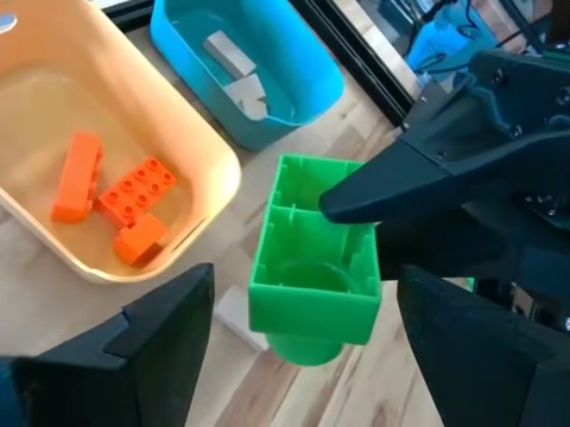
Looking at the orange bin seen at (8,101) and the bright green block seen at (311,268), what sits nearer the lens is the bright green block.
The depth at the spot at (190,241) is 26.7 cm.
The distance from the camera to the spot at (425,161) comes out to 12.6 cm.
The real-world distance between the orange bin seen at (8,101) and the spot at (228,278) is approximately 23.3 cm.
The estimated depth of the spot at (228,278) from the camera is 36.2 cm.
